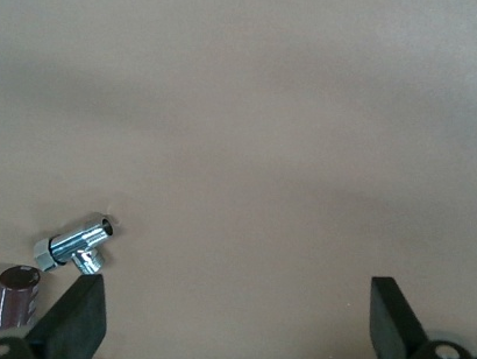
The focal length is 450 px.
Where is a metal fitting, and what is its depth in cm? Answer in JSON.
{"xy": [76, 245], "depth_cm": 34.1}
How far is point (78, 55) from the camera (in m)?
0.321
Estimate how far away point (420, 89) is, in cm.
34.0
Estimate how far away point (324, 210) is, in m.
0.364
